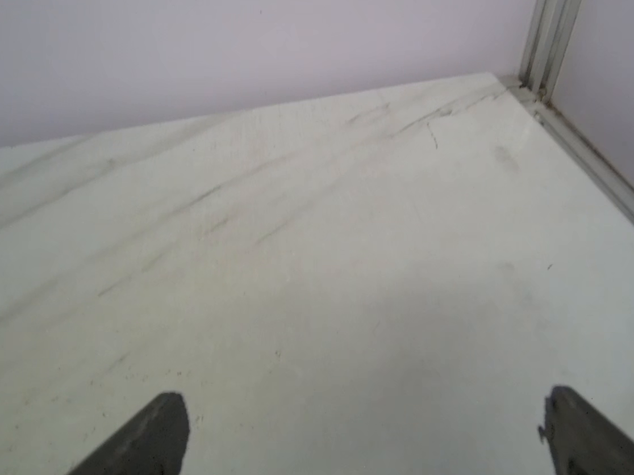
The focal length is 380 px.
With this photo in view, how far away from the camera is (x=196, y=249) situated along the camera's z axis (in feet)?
0.95

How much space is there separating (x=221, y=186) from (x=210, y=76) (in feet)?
0.44

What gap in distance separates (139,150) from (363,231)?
22.7 centimetres

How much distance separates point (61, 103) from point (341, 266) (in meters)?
0.33

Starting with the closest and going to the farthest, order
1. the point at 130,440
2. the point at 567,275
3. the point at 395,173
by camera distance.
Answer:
the point at 130,440 < the point at 567,275 < the point at 395,173

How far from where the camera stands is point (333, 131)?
1.195ft

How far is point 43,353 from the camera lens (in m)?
0.25

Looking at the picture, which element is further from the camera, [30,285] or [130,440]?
[30,285]

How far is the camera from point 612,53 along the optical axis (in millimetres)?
318

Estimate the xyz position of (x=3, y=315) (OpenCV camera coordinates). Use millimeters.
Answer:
(-195, 43, 273)

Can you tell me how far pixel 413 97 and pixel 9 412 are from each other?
0.38 metres

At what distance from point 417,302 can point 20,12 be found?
15.46 inches

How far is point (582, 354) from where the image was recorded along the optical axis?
0.695ft

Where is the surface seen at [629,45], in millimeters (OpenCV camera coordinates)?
(283, -162, 300)

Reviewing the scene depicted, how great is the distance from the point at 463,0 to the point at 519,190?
0.21 m

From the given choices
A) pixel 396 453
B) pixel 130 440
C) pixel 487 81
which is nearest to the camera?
pixel 130 440

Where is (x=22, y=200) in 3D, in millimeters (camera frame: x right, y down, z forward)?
(-236, -31, 339)

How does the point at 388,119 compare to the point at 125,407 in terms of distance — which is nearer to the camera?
the point at 125,407

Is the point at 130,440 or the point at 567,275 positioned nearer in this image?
the point at 130,440

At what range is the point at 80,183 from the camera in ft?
1.14

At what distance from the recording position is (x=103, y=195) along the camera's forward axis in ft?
1.10

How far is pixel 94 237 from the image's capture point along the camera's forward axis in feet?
1.01

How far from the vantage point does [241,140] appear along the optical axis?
367 millimetres
